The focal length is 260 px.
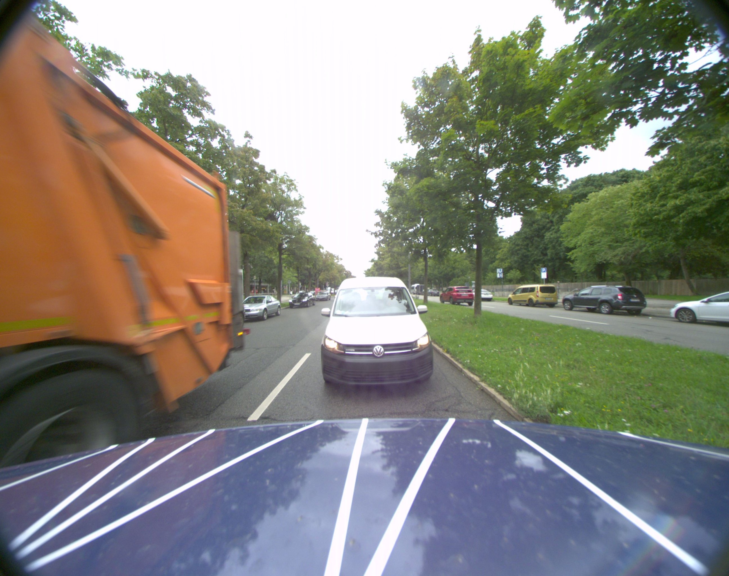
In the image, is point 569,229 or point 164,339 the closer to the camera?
point 164,339

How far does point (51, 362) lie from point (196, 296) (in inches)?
62.2

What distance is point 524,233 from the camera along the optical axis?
54710 millimetres

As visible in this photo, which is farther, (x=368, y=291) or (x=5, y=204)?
(x=368, y=291)

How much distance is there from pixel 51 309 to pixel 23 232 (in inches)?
19.0

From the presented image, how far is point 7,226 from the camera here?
1.44 m

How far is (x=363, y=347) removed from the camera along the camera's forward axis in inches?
145

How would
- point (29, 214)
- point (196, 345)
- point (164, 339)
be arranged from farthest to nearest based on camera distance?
point (196, 345) → point (164, 339) → point (29, 214)

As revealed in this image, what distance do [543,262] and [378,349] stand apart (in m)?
61.7

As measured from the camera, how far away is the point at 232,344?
383 cm

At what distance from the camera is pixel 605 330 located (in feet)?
30.7

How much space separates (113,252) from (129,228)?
33 centimetres

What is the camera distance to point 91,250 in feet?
5.98

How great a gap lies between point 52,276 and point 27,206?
43cm

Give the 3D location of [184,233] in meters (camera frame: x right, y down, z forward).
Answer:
(-2.16, -0.68, 3.04)

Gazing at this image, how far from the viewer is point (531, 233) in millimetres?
53245

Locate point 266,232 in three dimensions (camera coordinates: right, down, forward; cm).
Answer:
(-722, -424, 1855)

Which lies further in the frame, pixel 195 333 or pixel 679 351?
pixel 679 351

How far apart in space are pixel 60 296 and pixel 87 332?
293 mm

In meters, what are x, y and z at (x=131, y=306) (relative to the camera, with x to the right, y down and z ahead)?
(-1.89, 0.13, 2.06)

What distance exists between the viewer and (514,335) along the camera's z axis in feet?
24.2

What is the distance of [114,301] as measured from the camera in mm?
1969

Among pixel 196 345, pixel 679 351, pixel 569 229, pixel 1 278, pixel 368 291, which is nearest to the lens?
pixel 1 278
